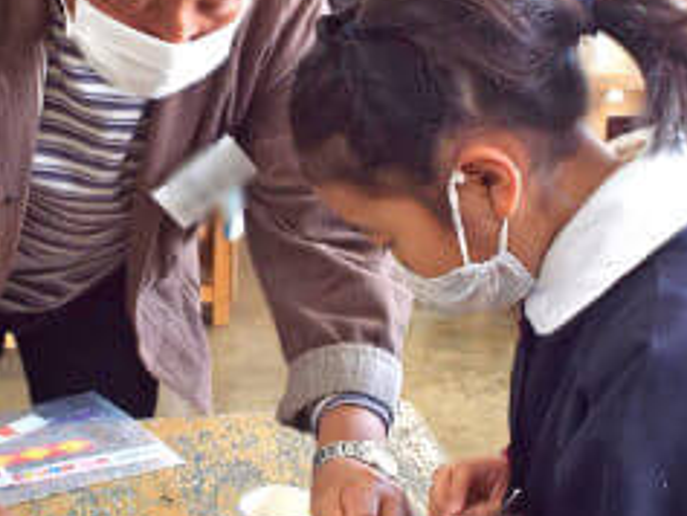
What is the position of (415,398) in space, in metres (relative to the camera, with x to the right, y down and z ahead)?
(0.17, 0.33, 3.24)

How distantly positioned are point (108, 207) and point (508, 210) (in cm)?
68

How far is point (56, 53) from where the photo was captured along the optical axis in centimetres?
137

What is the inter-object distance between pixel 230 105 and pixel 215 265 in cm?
206

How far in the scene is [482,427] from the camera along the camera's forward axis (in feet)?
10.2

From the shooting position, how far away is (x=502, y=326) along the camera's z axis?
12.2 feet

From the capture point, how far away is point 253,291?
396 cm

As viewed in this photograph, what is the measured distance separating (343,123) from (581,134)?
0.17m

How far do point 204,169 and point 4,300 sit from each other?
33cm

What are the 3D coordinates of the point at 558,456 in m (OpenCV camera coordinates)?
(0.14, 0.13, 0.93)

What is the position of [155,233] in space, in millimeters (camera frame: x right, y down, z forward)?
(-207, -27, 1529)

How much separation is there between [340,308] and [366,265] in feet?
0.18

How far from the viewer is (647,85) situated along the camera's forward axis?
37.6 inches

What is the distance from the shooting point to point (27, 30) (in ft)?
4.21

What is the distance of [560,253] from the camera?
95 cm

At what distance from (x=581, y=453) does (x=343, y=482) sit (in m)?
0.41

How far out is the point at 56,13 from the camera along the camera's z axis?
1319 mm

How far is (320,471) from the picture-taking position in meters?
1.27
